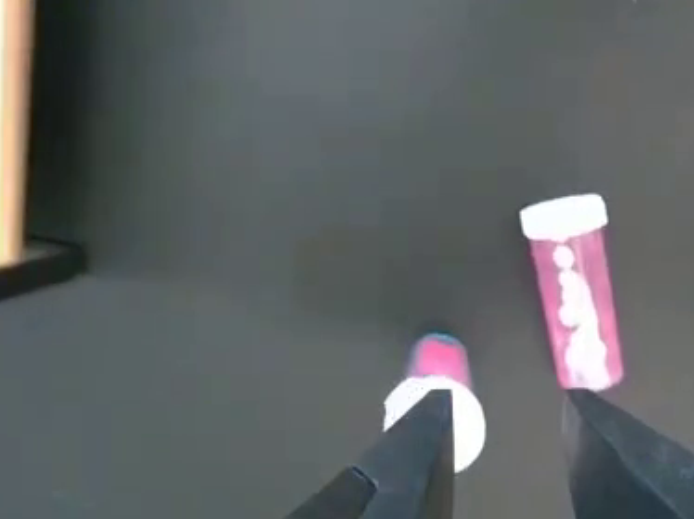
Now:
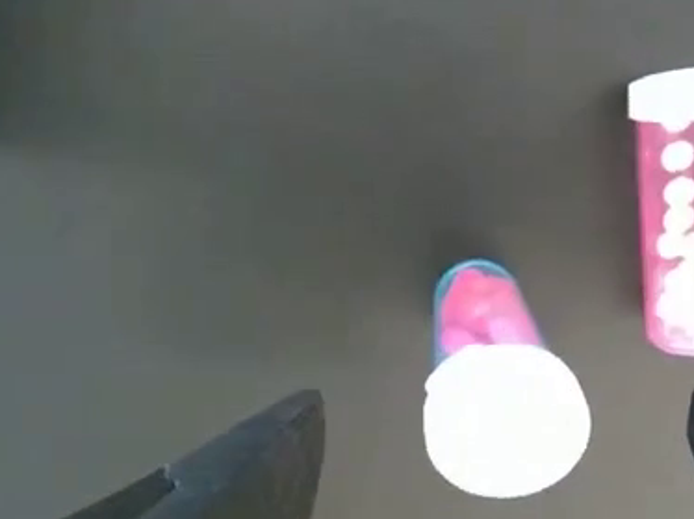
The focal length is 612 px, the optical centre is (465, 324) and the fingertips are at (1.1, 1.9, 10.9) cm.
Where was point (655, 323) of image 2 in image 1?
[565, 370]
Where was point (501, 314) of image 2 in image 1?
[443, 364]
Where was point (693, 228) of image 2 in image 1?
[577, 303]
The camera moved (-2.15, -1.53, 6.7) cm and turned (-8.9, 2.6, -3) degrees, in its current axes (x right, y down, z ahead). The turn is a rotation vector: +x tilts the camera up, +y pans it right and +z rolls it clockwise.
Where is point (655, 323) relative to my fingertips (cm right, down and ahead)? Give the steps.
Same point in image 1: (565, 370)
Lens distortion: small
With the camera's turn undone = (565, 370) rotated by (8.9, -2.6, 3) degrees = (537, 279)
Parallax in x = 537 − 655 = -118 px
Pixels from centre = 537 − 465 = 72 px
Depth = (focal length × move right − pixels from centre × move ahead) / parallax = (612 × (-2.15) − 72 × 6.7) / (-118) = (-1315.8 − 482.4) / (-118) = -1798.2 / (-118) = 15.2 cm
Right of the camera = (x − centre x) × depth / focal length = (655 − 465) × 15.2 / 612 = 4.7 cm
Down from the camera = (y − centre y) × depth / focal length = (323 − 324) × 15.2 / 612 = 0.0 cm
From the fingertips = (right, down, depth) − fingertips = (4.7, 0.0, 15.2) − (1.1, 1.9, 10.9) = (3.6, -1.9, 4.3) cm
Between the fingers? no
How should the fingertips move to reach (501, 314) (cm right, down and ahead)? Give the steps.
Same point in image 1: (443, 364)
Lens distortion: small
With the camera's turn undone = (443, 364) rotated by (8.9, -2.6, 3) degrees = (415, 267)
Parallax in x = 415 − 501 = -86 px
Pixels from centre = 415 − 465 = -50 px
Depth = (focal length × move right − pixels from centre × move ahead) / parallax = (612 × (-2.15) − (-50) × 6.7) / (-86) = (-1315.8 − (-335)) / (-86) = -980.8 / (-86) = 11.4 cm
Right of the camera = (x − centre x) × depth / focal length = (501 − 465) × 11.4 / 612 = 0.7 cm
Down from the camera = (y − centre y) × depth / focal length = (314 − 324) × 11.4 / 612 = -0.2 cm
From the fingertips = (right, down, depth) − fingertips = (0.7, -0.2, 11.4) − (1.1, 1.9, 10.9) = (-0.4, -2.1, 0.5) cm
Between the fingers? maybe
